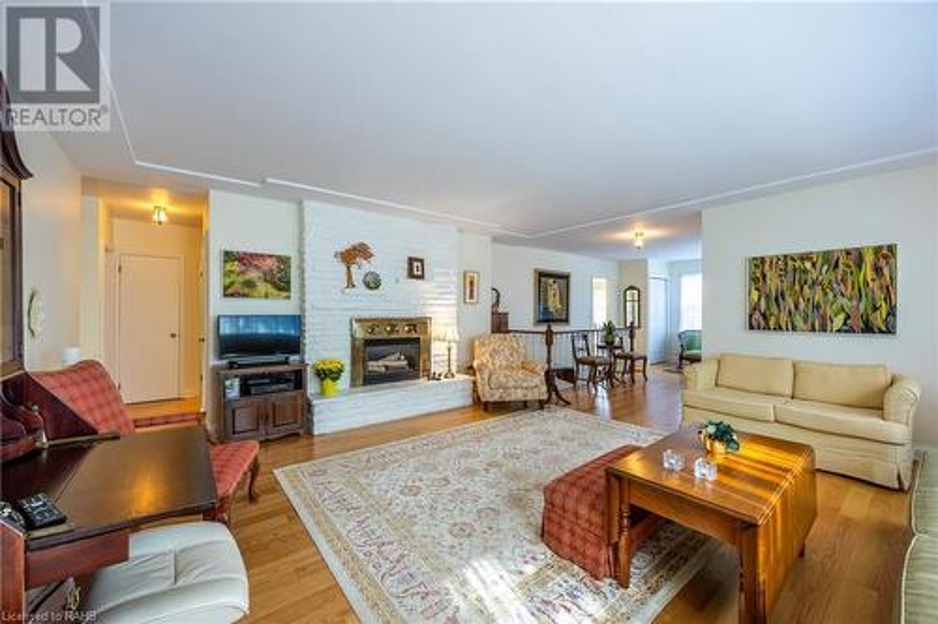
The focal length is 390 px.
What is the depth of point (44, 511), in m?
1.098
